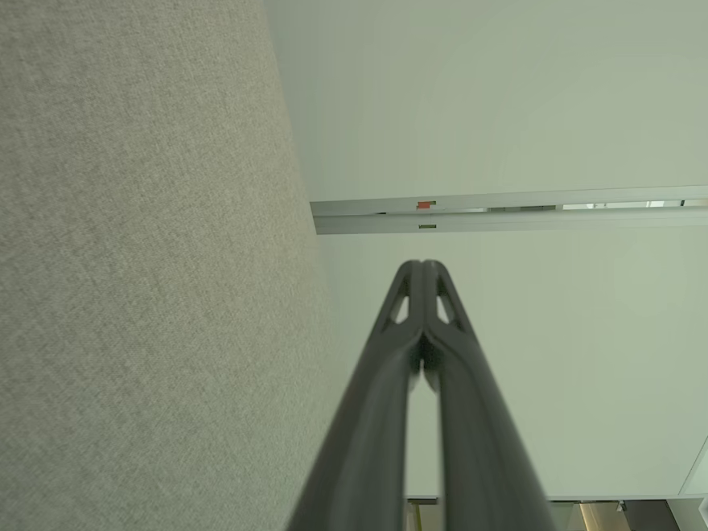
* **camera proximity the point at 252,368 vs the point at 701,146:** the point at 252,368
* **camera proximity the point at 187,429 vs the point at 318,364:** the point at 187,429
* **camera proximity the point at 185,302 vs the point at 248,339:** the point at 185,302
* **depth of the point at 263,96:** 331 millimeters
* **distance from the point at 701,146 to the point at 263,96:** 713 millimeters
